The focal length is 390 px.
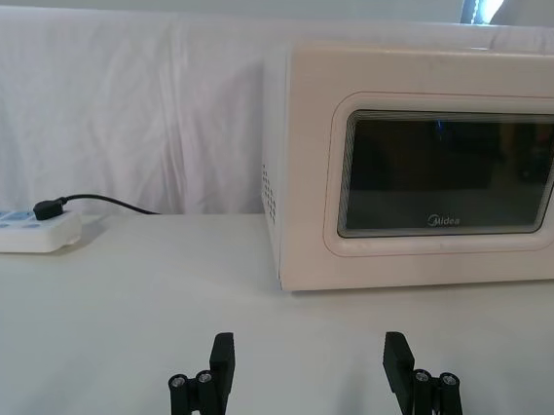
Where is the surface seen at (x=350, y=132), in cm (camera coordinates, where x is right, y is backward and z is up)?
(6.5, -33.7, 6.6)

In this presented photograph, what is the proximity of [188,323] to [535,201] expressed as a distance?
0.372 m

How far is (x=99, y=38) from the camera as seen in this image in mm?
588

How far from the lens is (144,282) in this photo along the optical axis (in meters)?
0.429

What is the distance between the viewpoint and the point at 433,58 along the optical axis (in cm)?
31.9

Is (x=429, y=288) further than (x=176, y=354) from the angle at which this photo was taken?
Yes

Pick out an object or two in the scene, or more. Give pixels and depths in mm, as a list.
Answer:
- white power strip (21, 229): 463 mm

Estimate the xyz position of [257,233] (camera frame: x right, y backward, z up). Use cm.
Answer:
(-2.8, -55.5, -3.7)

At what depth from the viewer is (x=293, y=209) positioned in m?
0.358

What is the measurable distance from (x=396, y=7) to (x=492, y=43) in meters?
0.274

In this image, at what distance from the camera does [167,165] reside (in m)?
0.656

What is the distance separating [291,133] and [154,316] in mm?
216

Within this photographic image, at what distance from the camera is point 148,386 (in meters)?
0.291

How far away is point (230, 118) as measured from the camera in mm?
639

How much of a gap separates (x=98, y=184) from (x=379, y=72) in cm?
51.7

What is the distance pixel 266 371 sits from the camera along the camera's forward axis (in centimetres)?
30.6

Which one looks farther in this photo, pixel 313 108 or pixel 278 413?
pixel 313 108

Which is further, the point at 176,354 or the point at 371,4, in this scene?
the point at 371,4
